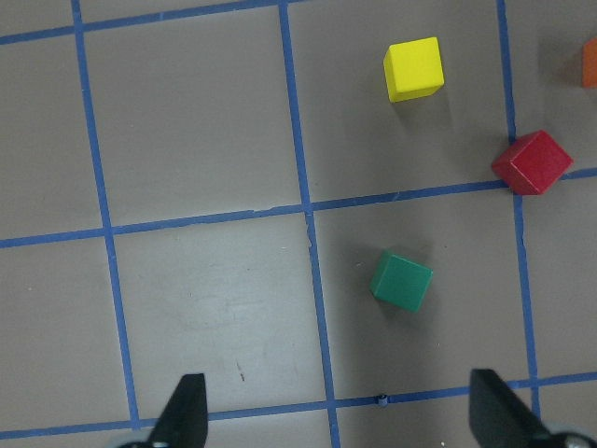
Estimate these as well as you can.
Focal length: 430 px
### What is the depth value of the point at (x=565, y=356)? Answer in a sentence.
From where the picture was taken, the point at (x=565, y=356) is about 19.9 in away.

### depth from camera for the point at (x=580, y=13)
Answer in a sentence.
The point at (x=580, y=13) is at a depth of 19.0 in.

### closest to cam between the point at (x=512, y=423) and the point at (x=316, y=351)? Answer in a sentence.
Looking at the point at (x=512, y=423) and the point at (x=316, y=351), the camera sits closer to the point at (x=512, y=423).

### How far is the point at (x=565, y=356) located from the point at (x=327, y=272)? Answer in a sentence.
The segment joining the point at (x=565, y=356) and the point at (x=327, y=272) has a length of 11.7 in.

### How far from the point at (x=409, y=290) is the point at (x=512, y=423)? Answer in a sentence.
The estimated distance from the point at (x=409, y=290) to the point at (x=512, y=423) is 13.6 in.

